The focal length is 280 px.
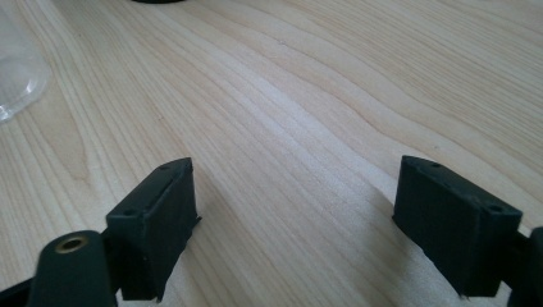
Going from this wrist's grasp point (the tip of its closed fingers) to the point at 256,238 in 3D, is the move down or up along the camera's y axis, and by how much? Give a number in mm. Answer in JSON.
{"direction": "down", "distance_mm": 24}

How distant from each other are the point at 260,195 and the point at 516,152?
10.7cm

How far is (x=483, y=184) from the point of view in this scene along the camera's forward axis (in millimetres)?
108

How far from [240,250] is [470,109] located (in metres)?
0.119

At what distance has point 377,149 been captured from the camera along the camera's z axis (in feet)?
0.381

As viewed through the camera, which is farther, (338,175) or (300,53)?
(300,53)

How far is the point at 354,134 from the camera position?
11.9cm

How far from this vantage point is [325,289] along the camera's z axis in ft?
0.296

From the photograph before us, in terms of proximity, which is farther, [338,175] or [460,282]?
[338,175]

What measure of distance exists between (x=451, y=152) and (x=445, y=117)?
0.019 m

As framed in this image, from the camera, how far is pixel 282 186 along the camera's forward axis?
10.8cm

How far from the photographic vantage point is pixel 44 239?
0.099 metres

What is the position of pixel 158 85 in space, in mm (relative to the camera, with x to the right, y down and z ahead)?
(-55, -33, 135)

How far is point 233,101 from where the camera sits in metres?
0.129

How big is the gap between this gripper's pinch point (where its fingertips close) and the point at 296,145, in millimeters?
11

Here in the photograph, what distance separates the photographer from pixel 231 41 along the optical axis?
0.150m

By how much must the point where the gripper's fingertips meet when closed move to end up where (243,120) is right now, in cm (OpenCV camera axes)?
(-2.1, -2.1, 1.1)

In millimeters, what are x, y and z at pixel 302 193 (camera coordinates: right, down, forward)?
(12, 15, 107)

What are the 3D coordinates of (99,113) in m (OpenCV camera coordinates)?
(-0.079, -0.018, 0.127)

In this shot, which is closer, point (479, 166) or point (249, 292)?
point (249, 292)

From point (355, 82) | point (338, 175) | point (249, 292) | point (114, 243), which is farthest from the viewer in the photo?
point (355, 82)

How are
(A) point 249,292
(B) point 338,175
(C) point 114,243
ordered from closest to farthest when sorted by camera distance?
1. (C) point 114,243
2. (A) point 249,292
3. (B) point 338,175

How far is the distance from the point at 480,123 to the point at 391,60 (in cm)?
5.0

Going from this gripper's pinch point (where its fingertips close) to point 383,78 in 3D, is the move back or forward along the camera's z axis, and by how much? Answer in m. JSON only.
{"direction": "forward", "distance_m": 0.023}

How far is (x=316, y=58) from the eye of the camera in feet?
0.469

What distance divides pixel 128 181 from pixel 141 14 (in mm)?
108

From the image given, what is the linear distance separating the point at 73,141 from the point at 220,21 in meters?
0.099
